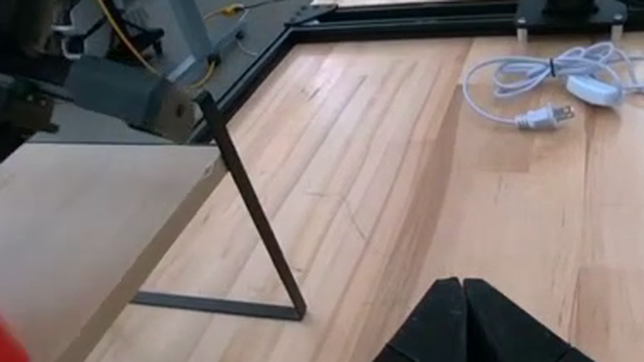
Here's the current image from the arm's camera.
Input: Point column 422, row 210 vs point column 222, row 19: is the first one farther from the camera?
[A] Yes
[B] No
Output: B
